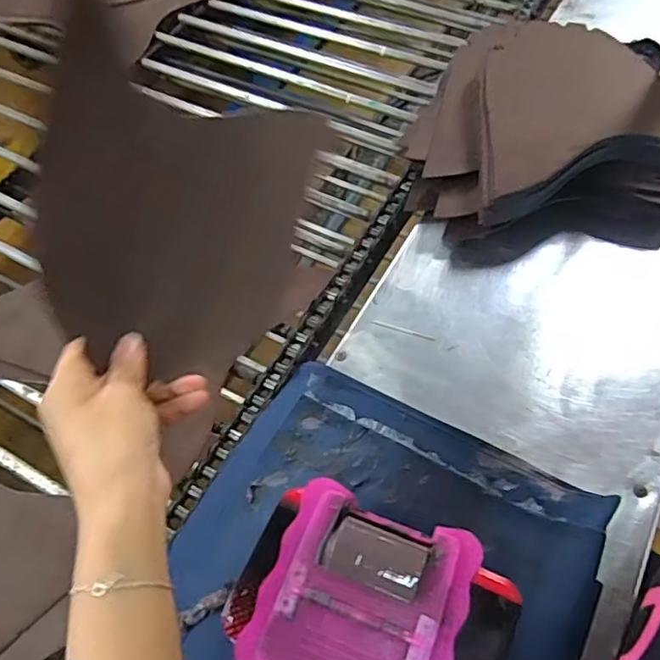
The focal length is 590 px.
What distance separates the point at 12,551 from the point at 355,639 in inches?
12.58

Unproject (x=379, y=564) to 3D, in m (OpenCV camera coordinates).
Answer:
(0.027, 0.130, 0.326)

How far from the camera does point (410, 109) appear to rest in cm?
74.3

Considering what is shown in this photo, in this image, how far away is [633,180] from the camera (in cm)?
56.5

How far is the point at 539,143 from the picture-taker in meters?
0.57

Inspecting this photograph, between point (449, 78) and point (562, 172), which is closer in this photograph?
point (562, 172)

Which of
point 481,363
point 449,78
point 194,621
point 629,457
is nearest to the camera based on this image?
point 194,621

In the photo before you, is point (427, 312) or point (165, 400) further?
point (427, 312)

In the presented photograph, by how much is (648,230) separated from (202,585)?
53.0cm

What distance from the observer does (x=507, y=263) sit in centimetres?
59.9

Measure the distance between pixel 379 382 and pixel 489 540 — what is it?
163 millimetres

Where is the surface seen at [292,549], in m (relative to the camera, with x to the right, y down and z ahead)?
(-0.020, 0.123, 0.332)

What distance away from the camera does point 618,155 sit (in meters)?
0.56

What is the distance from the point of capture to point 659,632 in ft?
0.88

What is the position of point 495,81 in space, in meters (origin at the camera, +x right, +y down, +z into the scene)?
(0.172, -0.258, 0.601)

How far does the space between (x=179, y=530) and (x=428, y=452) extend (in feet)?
0.71

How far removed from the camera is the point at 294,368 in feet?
1.82

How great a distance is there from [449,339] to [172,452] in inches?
10.60

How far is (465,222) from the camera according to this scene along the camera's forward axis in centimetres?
58.4

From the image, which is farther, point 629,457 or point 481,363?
point 481,363

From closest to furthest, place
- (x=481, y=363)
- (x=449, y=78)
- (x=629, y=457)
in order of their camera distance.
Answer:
(x=629, y=457) → (x=481, y=363) → (x=449, y=78)

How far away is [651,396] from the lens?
49.7 centimetres

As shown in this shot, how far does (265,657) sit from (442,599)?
0.10m
